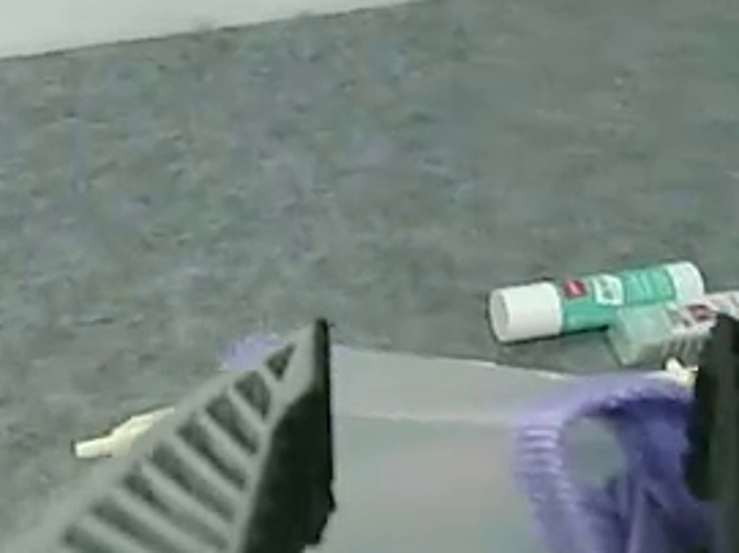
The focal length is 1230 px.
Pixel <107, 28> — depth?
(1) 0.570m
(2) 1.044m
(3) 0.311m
1
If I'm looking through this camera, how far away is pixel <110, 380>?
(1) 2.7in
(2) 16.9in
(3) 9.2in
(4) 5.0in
2
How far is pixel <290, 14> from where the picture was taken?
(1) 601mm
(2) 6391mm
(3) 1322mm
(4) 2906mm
1
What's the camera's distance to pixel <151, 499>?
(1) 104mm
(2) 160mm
1
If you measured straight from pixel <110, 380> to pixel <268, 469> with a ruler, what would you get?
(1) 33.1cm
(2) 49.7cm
1
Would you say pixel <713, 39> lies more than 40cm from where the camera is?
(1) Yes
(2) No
1
